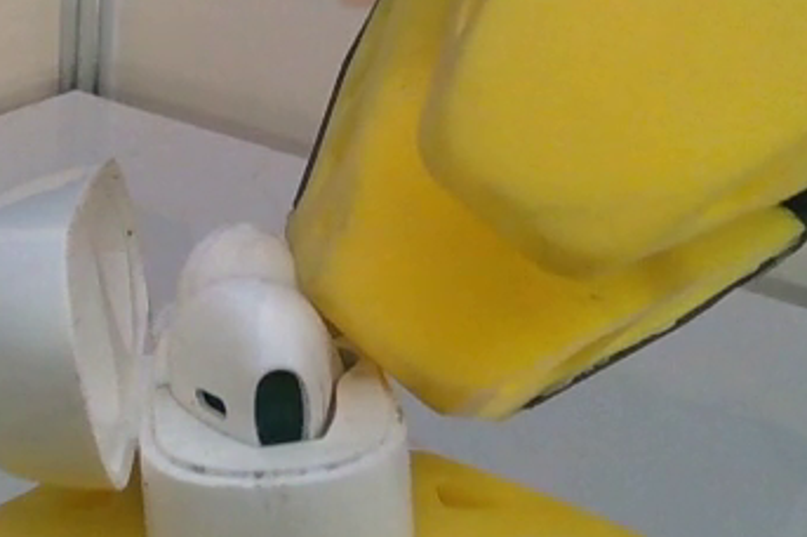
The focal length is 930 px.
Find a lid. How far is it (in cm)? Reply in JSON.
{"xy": [31, 314], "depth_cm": 6.0}
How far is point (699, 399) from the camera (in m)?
0.47
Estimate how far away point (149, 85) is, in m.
0.84
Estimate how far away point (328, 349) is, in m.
0.07
